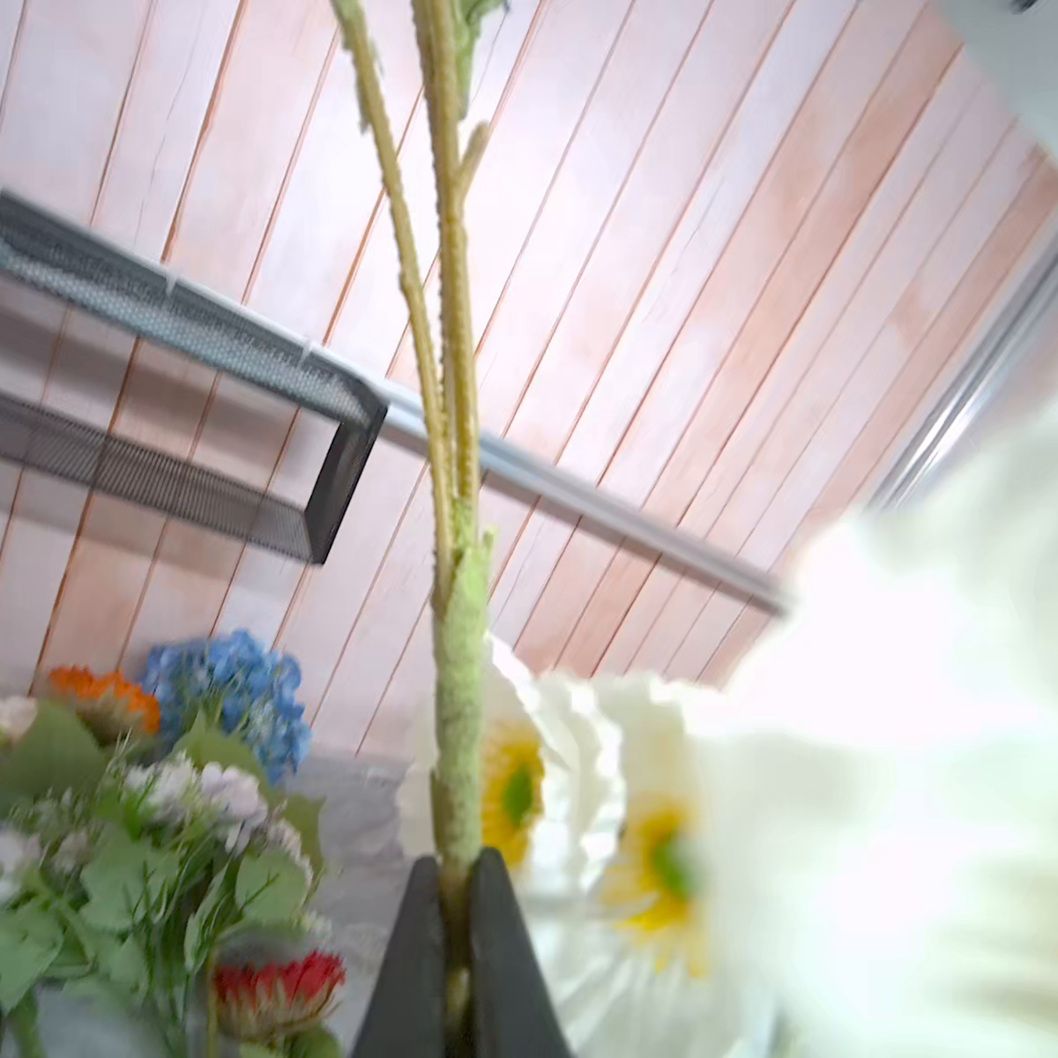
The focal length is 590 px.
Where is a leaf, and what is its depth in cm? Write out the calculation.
Location: (270, 875)
Opposite edges: (236, 888), (307, 883)
Apparent span = √((307 − 236)² + (888 − 883)²) = 71 px
Physical span ≈ 4.9 cm
Depth = focal length × physical span ÷ apparent span = 590 × 4.9 ÷ 71 = 40.7 cm
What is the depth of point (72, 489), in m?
0.522
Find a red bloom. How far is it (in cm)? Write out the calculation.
Location: (270, 1001)
Opposite edges: (215, 1009), (336, 990)
Apparent span = √((336 − 215)² + (1009 − 990)²) = 122 px
Physical span ≈ 7.7 cm
Depth = focal length × physical span ÷ apparent span = 590 × 7.7 ÷ 122 = 37.2 cm
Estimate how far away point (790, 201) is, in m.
0.637
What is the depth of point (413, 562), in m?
0.665
